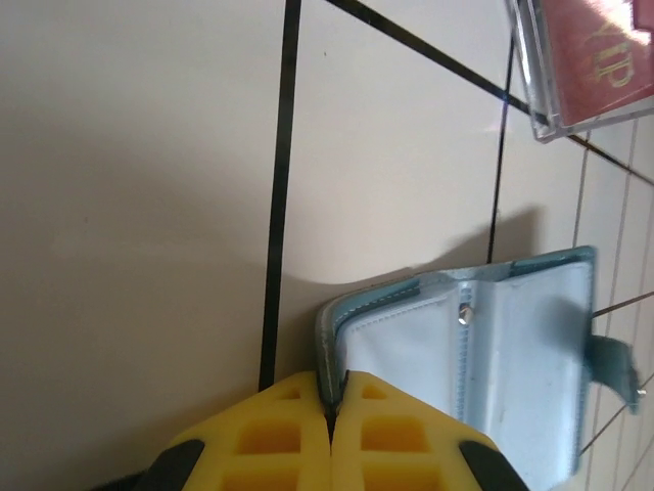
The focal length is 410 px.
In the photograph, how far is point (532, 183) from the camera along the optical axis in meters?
0.175

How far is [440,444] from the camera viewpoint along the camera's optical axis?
2.47 inches

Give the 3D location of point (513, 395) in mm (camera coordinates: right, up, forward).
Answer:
(69, -54, 146)

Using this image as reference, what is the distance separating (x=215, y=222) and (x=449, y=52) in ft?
0.304

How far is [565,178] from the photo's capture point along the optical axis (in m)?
0.201

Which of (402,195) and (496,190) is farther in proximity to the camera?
(496,190)

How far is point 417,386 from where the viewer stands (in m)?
0.117

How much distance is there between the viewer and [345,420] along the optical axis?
0.228 ft

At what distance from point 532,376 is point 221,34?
154 mm

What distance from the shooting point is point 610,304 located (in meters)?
0.292

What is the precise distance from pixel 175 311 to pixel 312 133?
0.157ft

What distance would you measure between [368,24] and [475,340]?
102 millimetres

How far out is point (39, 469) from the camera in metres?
0.062

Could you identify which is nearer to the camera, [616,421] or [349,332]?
[349,332]

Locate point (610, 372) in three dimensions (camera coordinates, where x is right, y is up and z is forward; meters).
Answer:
(0.118, -0.051, 0.165)

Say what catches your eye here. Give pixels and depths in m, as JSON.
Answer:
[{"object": "counter", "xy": [133, 205], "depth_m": 0.067}, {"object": "card holder", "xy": [521, 358], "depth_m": 0.147}]

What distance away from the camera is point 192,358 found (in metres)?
0.077

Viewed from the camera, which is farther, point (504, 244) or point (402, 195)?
point (504, 244)
